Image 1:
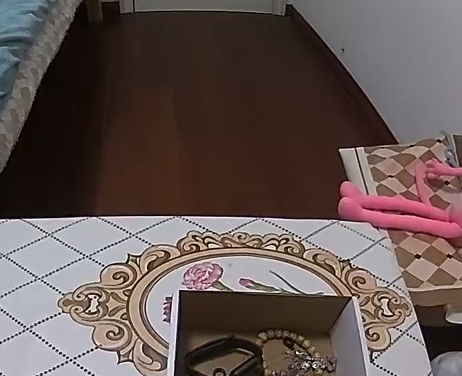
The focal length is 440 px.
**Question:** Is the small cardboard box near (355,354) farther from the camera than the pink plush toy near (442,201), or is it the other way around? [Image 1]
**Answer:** pink plush toy

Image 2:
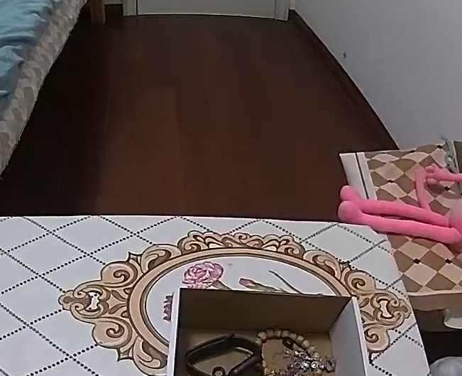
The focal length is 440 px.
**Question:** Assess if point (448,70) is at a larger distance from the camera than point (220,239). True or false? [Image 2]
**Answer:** True

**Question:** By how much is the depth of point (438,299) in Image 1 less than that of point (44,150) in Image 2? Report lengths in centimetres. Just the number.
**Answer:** 53.3

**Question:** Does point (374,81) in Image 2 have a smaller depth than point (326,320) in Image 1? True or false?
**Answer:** False

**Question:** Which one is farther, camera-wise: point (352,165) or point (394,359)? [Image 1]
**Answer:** point (352,165)

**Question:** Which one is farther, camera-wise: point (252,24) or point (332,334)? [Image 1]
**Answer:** point (252,24)

